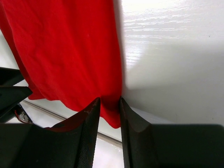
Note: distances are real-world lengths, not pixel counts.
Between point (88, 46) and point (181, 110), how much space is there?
9.7cm

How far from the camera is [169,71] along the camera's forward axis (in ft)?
0.332

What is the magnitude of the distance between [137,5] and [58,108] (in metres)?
0.219

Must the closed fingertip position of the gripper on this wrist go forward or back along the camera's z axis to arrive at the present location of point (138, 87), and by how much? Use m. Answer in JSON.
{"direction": "back", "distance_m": 0.024}

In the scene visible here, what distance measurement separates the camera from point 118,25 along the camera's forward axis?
0.105 meters

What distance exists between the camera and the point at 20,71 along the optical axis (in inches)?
9.62

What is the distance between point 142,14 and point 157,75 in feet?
0.150

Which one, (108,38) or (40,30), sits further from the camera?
(40,30)

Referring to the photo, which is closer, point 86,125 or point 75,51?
point 86,125

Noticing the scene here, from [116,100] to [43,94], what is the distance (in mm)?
126

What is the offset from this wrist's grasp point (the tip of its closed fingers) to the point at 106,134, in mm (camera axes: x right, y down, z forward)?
(-7, 58, 53)

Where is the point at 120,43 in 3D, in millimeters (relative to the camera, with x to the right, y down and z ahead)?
(4, -32, 112)

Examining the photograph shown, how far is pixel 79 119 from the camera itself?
8.8 cm

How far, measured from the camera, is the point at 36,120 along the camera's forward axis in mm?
356

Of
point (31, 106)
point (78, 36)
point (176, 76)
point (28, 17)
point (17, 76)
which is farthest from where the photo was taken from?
point (31, 106)

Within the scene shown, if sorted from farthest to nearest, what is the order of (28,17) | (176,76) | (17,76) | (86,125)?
1. (17,76)
2. (28,17)
3. (176,76)
4. (86,125)

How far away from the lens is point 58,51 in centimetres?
14.6

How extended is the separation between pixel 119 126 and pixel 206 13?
0.424 ft

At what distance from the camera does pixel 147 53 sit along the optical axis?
0.339ft

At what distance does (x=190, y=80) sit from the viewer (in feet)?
0.315

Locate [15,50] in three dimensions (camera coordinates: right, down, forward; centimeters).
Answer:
(-15.2, -4.9, 20.7)

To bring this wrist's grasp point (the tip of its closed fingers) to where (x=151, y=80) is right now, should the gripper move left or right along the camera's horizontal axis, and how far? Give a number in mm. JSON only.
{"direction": "right", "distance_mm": 36}

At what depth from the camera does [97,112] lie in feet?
0.404

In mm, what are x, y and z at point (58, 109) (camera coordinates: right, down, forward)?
(-103, 48, 251)

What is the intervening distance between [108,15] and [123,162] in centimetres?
9.7

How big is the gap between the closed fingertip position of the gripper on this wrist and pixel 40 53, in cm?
9.8
